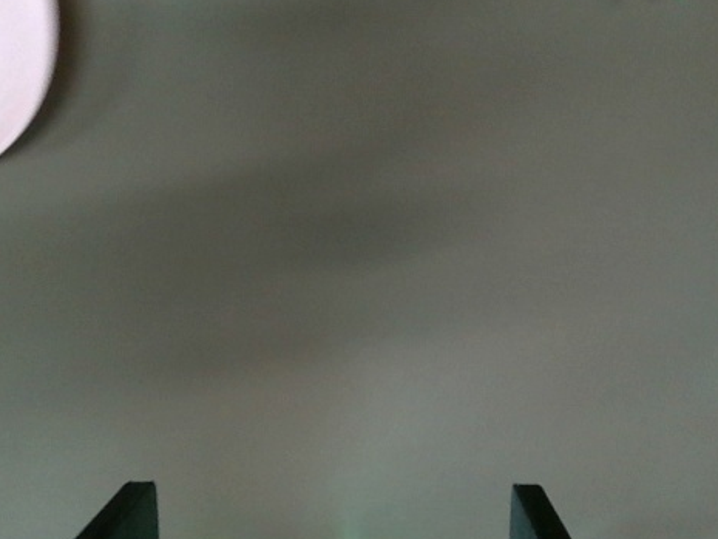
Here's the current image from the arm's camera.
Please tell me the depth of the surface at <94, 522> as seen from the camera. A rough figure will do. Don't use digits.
one hundred twenty-eight millimetres
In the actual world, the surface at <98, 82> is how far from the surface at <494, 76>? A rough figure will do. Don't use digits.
two hundred five millimetres
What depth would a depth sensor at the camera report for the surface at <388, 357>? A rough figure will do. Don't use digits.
four hundred seventeen millimetres
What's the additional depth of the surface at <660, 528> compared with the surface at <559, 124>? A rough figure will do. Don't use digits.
two hundred fifteen millimetres
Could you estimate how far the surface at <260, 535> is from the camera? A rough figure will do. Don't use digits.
five hundred seven millimetres
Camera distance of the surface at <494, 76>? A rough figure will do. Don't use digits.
three hundred eighteen millimetres
